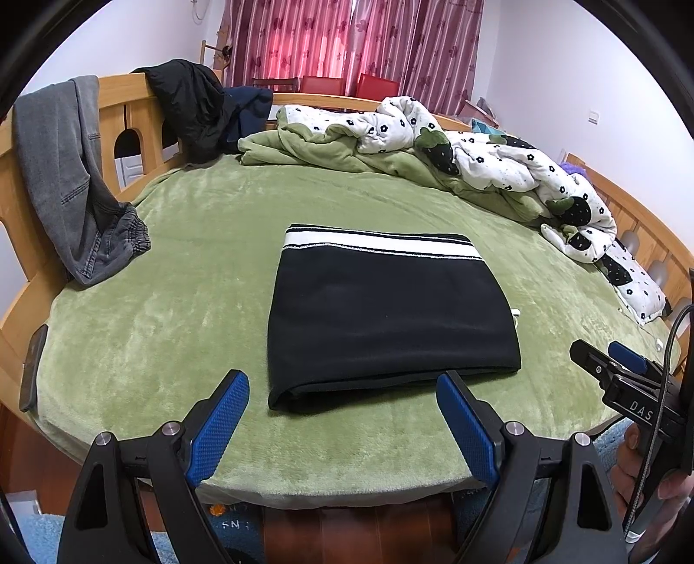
the point at (x=270, y=80) z distance from camera: 170.1cm
depth at the point at (x=436, y=93): 188.7cm
the point at (x=309, y=140) z-depth: 78.6cm
the point at (x=270, y=80) to the point at (x=309, y=140) straight line: 176.3cm
the point at (x=393, y=516) → the point at (x=412, y=152) length: 108.1cm
the point at (x=523, y=112) / the point at (x=135, y=293) distance: 266.0cm
sensor-to-point at (x=135, y=293) distance: 32.6cm
